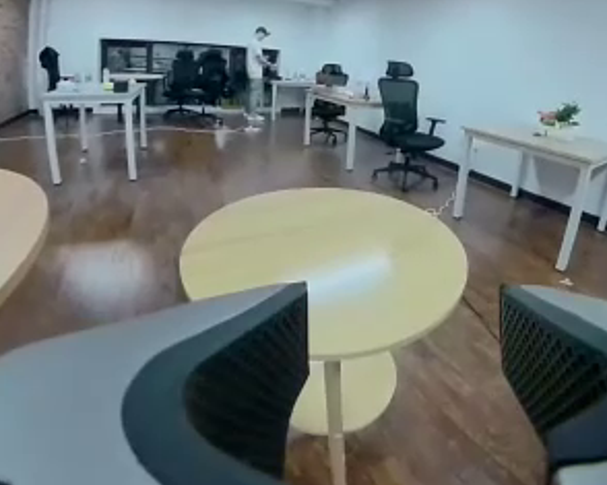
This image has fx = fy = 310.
Prompt: Could you figure out which of pixel (217, 71) and pixel (504, 118) is farther away?
Response: pixel (217, 71)

Prompt: From where the camera stands, is pixel (244, 271) or pixel (331, 7) closer?
Response: pixel (244, 271)

Prompt: I want to know how far pixel (242, 31) is from the camera. Report lengths in centimetres. Leave out the unit.
Response: 520

Prompt: Along the viewing direction, how far away is pixel (354, 176)? Report lengths in centimetres. Leave out the unit.
Response: 313

